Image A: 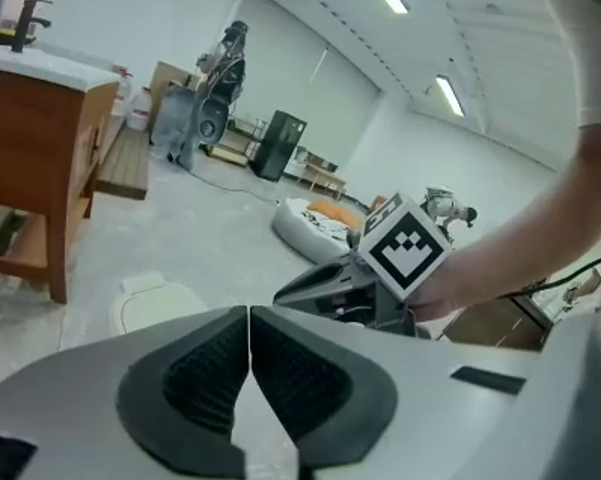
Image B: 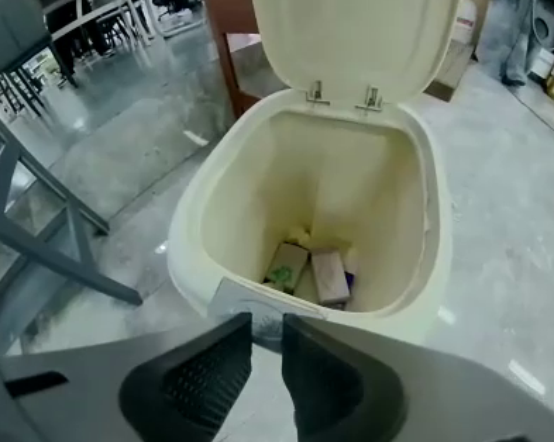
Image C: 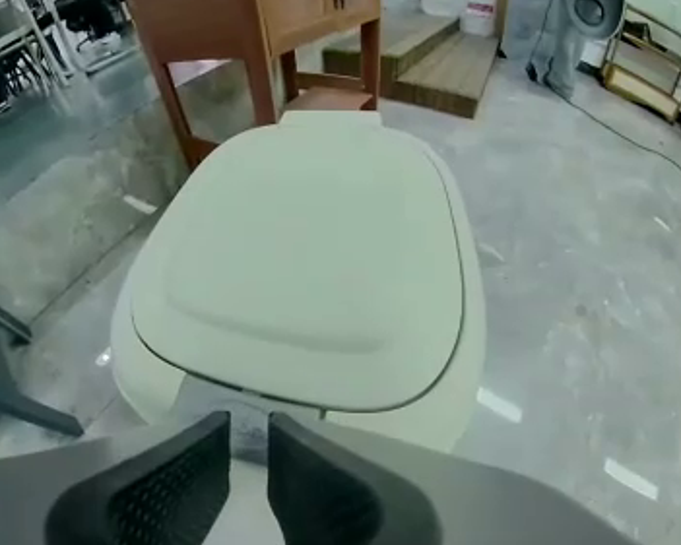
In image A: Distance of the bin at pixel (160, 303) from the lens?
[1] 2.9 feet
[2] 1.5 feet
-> [2]
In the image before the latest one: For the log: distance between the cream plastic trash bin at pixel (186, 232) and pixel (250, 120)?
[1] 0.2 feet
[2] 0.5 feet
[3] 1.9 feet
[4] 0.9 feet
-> [2]
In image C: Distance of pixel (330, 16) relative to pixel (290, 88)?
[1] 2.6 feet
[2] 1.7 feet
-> [2]
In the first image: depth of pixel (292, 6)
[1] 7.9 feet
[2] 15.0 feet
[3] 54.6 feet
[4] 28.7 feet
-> [1]
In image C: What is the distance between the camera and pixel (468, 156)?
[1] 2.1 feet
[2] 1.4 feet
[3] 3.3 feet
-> [3]
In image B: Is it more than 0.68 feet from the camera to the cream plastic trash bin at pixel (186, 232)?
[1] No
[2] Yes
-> [1]
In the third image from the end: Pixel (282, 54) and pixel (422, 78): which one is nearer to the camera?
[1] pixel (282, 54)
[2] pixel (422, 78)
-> [1]
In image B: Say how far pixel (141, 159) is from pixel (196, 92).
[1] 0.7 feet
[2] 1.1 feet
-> [2]
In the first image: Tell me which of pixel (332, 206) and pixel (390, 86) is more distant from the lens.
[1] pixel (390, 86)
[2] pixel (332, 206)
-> [1]
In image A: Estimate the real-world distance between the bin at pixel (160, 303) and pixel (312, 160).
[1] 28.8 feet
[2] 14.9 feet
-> [2]
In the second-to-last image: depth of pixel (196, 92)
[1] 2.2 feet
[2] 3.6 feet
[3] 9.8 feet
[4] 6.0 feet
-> [1]
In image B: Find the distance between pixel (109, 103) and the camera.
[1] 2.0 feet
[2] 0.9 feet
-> [1]
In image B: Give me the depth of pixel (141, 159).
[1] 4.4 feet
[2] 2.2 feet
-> [2]
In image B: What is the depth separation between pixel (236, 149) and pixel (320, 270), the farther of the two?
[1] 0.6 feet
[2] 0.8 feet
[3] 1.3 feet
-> [2]
